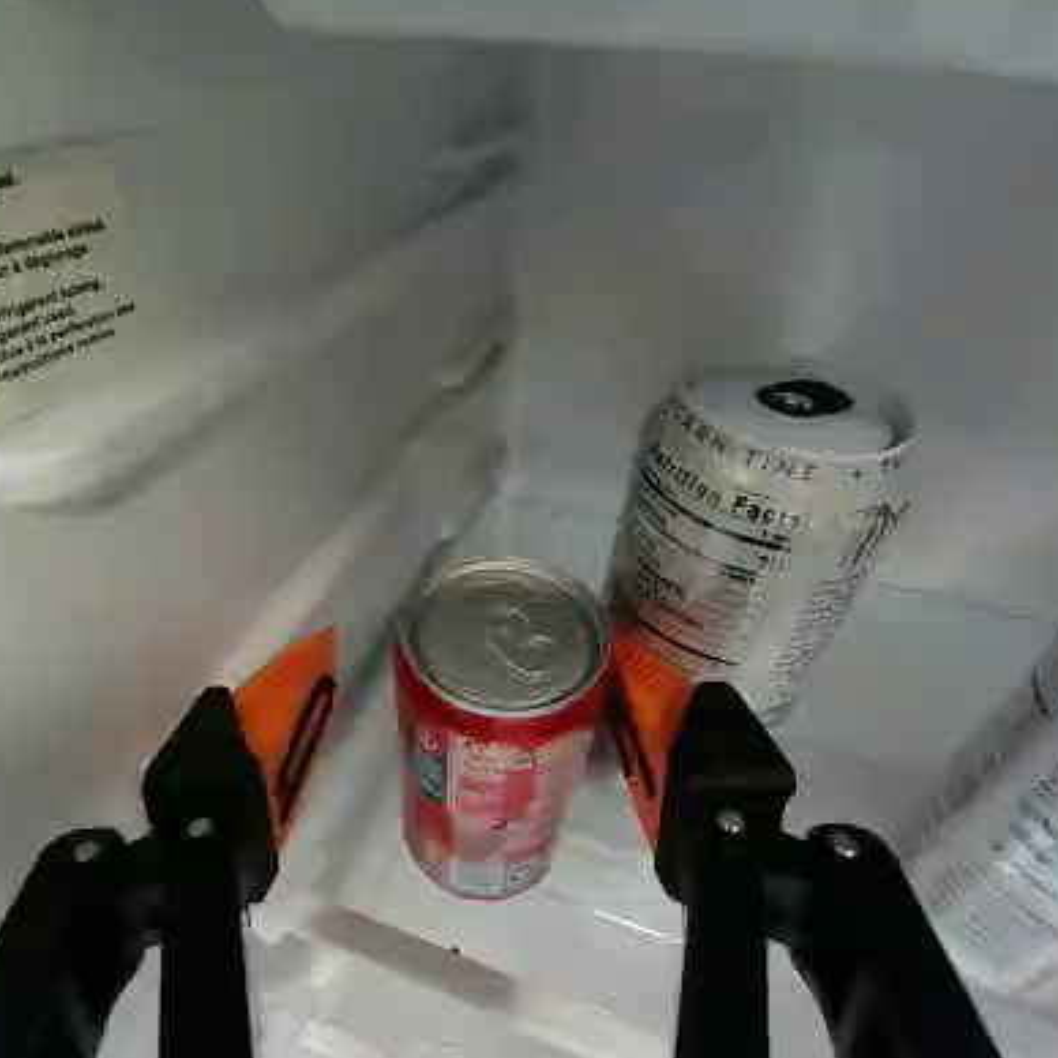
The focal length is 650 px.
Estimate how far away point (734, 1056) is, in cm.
8.5
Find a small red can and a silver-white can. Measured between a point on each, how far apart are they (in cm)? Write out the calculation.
Small red can: at (500, 650), depth ≈ 16.5 cm
Silver-white can: at (759, 514), depth ≈ 14.7 cm
Offset in the image plane ≈ 6.7 cm
Depth offset = 16.5 - 14.7 = 1.8 cm
Straight-line distance = √(offset in the image plane² + depth offset²) = √(6.7² + 1.8²) = 6.9 cm
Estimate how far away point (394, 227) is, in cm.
20.5
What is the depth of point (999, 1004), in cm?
19.6
